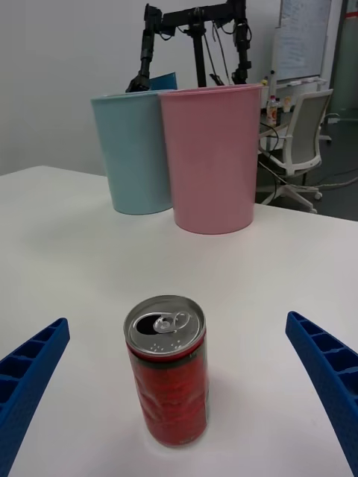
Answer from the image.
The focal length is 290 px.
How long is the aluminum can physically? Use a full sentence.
The estimate for the length of the aluminum can is 11.0 cm.
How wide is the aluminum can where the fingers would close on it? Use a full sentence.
Side to side, the width of the aluminum can is about 4.9 cm.
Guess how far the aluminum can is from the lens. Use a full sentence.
The distance from the camera to the aluminum can is 17.0 cm.
